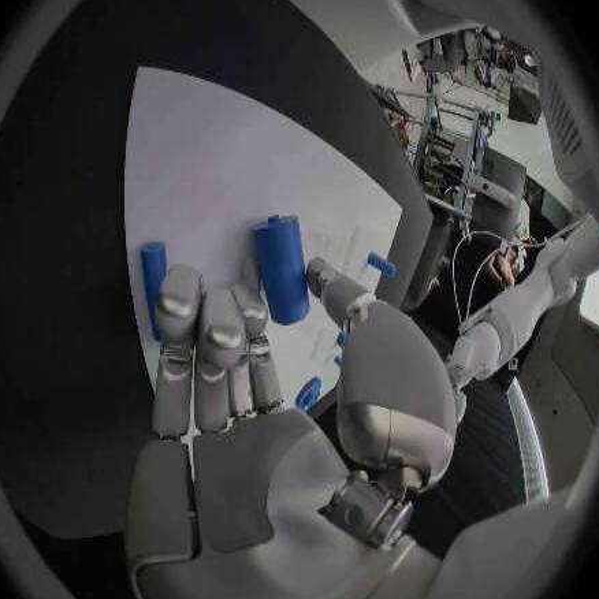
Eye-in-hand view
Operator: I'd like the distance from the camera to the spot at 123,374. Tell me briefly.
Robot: 96 millimeters.
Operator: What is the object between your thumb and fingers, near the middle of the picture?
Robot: It is a thick blue cylinder with a small nub on its top end.
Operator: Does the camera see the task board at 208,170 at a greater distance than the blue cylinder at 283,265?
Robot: no
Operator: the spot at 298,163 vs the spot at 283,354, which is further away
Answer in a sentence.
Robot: The spot at 283,354 is farther.
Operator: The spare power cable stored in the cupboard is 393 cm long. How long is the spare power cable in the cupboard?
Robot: The spare power cable is 393 cm long.
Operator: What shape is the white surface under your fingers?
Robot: It looks like a flat four-sided sheet or board, with its edges curved by the wide-angle lens.
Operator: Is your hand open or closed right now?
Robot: Your hand is partly open, with a gap between the thumb and the fingers.
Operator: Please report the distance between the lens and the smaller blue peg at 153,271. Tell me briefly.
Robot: Approximately 77 millimeters.
